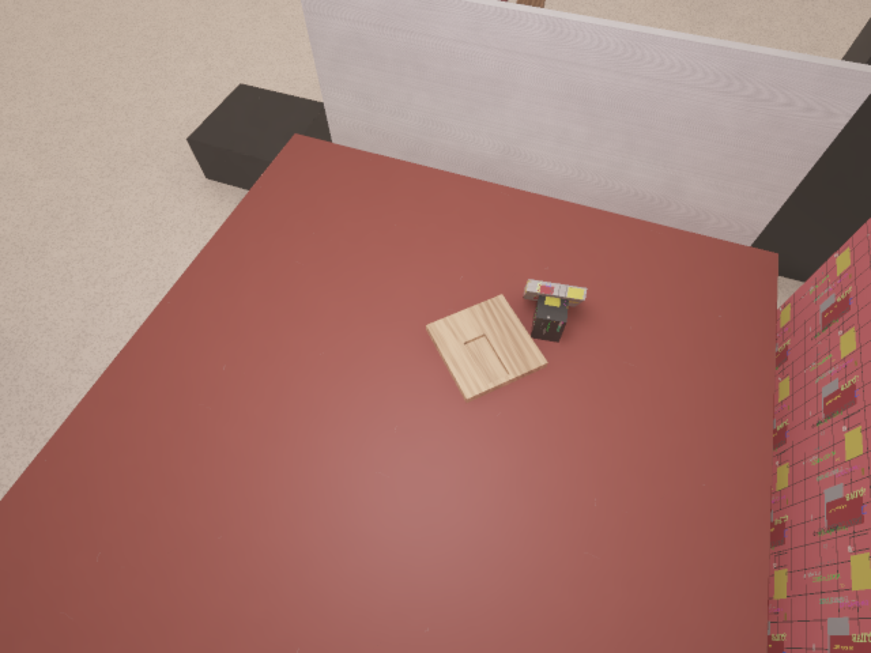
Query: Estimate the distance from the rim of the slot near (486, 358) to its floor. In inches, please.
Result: 0.3 inches
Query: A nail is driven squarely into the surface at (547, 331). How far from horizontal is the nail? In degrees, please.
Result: 0 degrees
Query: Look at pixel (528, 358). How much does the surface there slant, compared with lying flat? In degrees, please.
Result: 0 degrees
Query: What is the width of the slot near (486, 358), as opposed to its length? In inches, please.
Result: 1.5 inches
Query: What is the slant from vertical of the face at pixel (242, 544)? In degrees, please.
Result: 90 degrees
